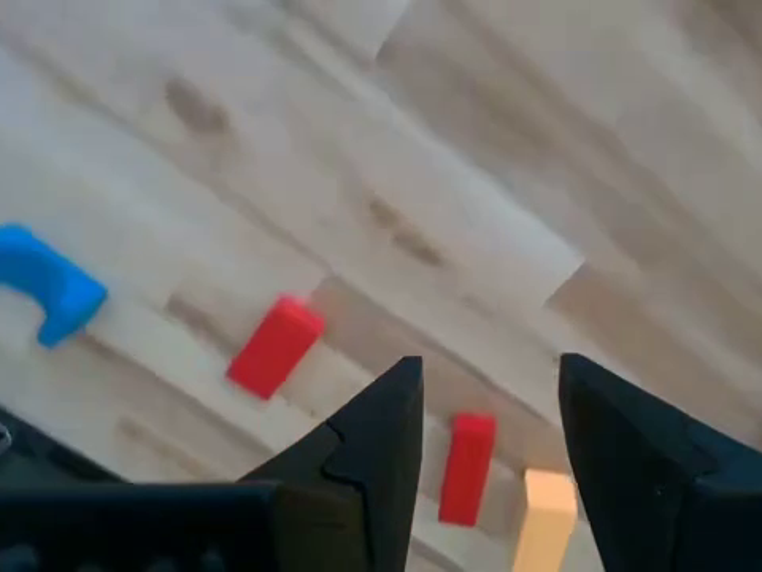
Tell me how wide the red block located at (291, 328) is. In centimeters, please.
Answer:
3 cm
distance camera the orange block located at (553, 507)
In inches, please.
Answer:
12 in
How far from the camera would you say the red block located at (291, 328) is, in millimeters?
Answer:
285 mm
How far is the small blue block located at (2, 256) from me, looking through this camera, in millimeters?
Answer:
275 mm
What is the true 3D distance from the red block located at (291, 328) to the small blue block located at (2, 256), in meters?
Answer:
0.16 m
